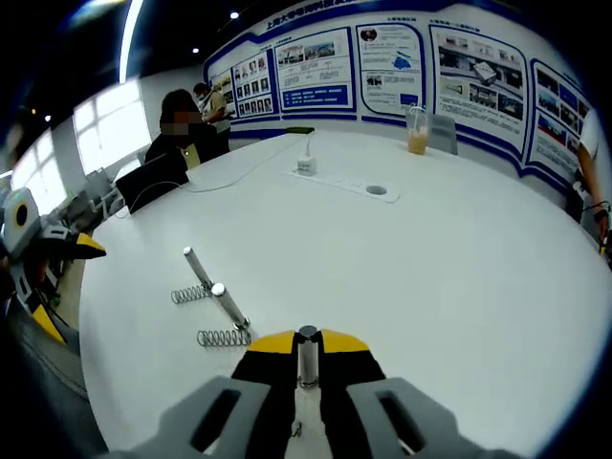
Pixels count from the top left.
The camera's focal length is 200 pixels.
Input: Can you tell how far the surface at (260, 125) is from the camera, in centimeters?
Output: around 293.0 cm
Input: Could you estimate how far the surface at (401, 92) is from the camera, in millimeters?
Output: around 1414 mm
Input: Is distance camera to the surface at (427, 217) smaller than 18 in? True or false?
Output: true
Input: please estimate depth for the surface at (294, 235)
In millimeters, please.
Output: around 281 mm
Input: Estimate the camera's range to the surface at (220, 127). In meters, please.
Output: around 2.005 m
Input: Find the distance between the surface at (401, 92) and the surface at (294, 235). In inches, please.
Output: around 78.9 in
